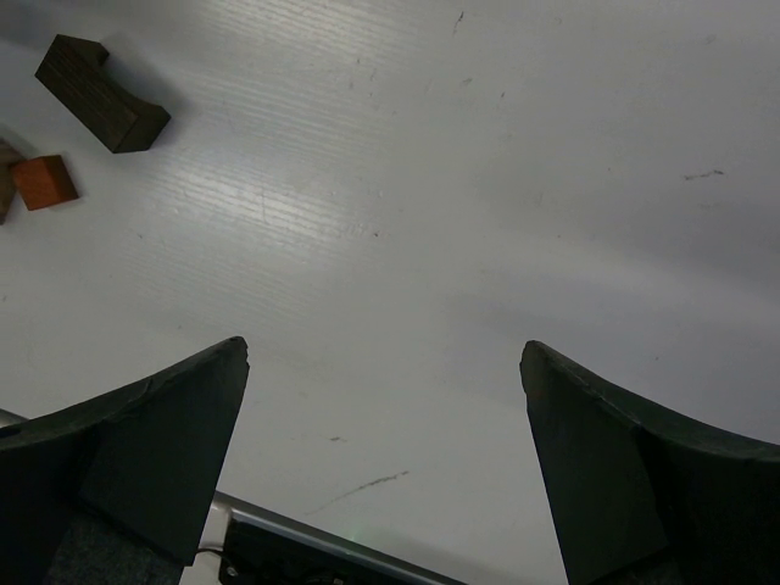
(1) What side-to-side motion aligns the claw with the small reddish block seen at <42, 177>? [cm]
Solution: 22.6 cm to the left
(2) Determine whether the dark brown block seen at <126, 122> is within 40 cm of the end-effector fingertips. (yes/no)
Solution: Yes
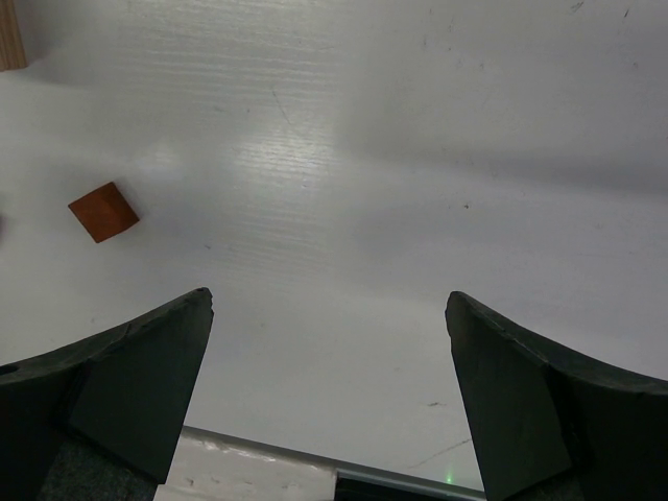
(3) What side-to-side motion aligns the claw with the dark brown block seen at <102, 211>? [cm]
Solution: 14.5 cm to the left
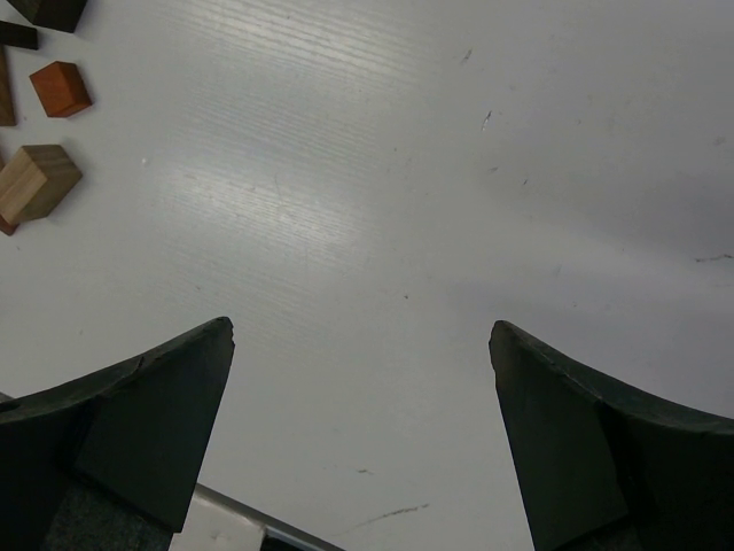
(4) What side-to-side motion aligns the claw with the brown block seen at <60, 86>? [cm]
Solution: 21.6 cm to the left
